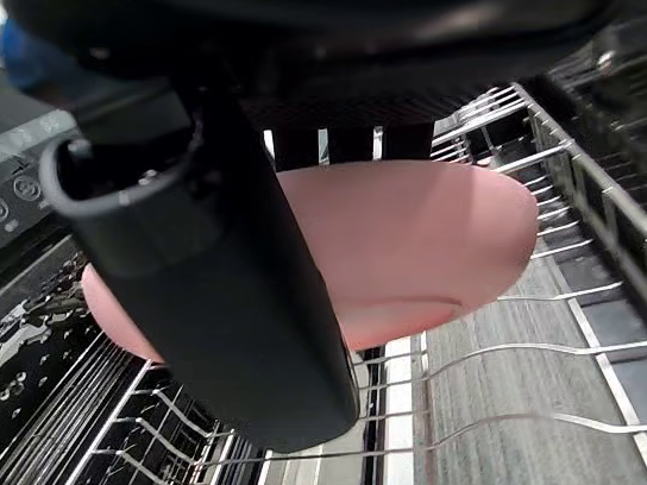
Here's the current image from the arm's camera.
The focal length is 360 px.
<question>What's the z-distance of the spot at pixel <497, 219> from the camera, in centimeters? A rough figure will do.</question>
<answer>About 10 centimeters.</answer>
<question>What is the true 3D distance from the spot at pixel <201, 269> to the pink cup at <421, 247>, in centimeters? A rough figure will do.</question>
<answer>Close to 6 centimeters.</answer>
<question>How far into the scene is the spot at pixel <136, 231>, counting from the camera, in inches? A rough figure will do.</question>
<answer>About 2 inches from the camera.</answer>
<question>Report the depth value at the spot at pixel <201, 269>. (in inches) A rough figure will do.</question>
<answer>That's 2 inches.</answer>
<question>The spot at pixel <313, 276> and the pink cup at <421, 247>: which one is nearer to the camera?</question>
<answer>The spot at pixel <313, 276> sits closer.</answer>
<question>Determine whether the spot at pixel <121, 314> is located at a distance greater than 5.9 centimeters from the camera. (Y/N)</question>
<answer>Y.</answer>
